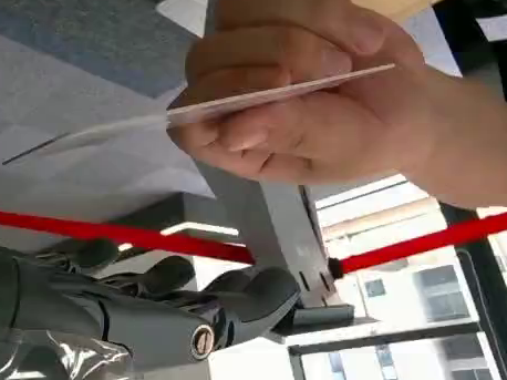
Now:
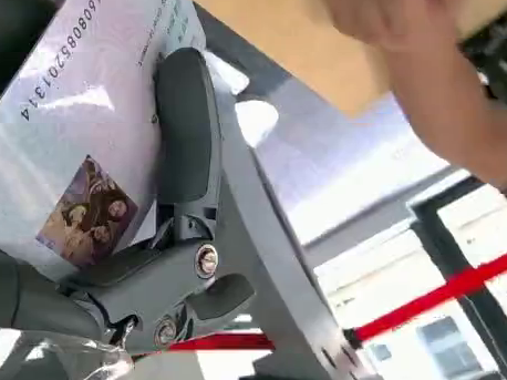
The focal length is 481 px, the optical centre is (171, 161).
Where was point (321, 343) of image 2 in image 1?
[300, 266]
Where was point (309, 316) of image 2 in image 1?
[293, 238]
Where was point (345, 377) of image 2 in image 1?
[316, 301]
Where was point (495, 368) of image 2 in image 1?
[477, 317]
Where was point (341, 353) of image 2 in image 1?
[318, 279]
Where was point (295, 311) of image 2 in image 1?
[281, 232]
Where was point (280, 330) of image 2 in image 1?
[263, 247]
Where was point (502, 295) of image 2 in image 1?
[505, 254]
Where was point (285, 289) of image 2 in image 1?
[276, 210]
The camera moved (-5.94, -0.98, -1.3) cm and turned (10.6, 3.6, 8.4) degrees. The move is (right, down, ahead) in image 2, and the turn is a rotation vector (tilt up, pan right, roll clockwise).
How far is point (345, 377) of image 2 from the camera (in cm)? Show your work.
In image 1: (316, 301)
Lens distortion: small
With the camera's turn undone = (316, 301) rotated by (-10.6, -3.6, -8.4) degrees = (319, 378)
Disparity in x = 319 - 345 = -26 px
Pixels from centre = 319 - 171 = 148 px
Depth = (focal length * move right - pixels from centre * move ahead) / disparity = (481 * (-5.94) - 148 * (-1.3)) / (-26) = (-2857.14 - (-192.4)) / (-26) = -2664.74 / (-26) = 102.5 cm
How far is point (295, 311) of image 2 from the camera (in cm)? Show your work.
In image 1: (281, 232)
Lens distortion: small
With the camera's turn undone = (281, 232) rotated by (-10.6, -3.6, -8.4) degrees = (270, 309)
Disparity in x = 270 - 295 = -25 px
Pixels from centre = 270 - 171 = 99 px
Depth = (focal length * move right - pixels from centre * move ahead) / disparity = (481 * (-5.94) - 99 * (-1.3)) / (-25) = (-2857.14 - (-128.7)) / (-25) = -2728.44 / (-25) = 109.1 cm
